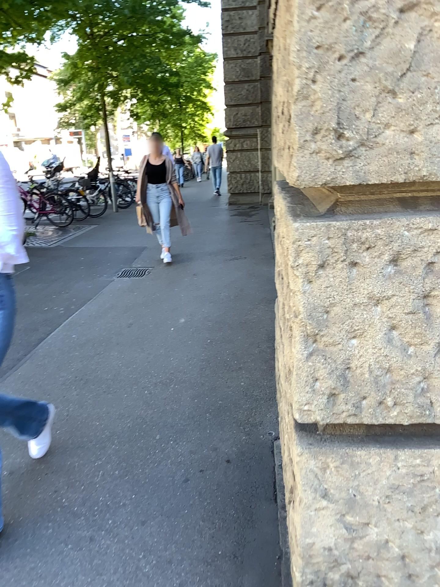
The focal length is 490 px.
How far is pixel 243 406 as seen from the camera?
8.99 feet

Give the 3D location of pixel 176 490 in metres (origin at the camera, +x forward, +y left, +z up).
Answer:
(2.09, 0.19, -0.85)

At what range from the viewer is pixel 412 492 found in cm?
110

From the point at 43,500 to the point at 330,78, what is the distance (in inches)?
77.4

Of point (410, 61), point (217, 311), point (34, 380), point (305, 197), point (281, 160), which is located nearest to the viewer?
point (410, 61)

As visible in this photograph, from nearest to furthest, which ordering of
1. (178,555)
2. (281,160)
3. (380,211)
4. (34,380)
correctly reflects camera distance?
(380,211) < (281,160) < (178,555) < (34,380)

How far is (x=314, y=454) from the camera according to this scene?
3.62 feet

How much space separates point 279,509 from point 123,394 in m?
1.31

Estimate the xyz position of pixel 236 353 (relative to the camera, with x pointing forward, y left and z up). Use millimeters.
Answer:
(3457, -106, -431)

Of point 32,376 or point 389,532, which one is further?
point 32,376

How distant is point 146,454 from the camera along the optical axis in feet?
7.70

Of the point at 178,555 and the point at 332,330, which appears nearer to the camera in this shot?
the point at 332,330

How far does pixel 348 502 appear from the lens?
1120mm

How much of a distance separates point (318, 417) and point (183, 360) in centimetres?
240

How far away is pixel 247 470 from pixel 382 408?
51.8 inches

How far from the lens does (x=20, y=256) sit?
1662 millimetres

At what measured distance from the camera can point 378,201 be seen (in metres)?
1.01

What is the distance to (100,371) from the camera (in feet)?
10.8

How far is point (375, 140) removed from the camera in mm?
894

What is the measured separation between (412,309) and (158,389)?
7.27ft

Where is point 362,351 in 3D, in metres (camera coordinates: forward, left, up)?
(1.01, -0.29, -0.12)

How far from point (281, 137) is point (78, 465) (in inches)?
70.3

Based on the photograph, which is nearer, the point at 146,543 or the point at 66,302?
the point at 146,543
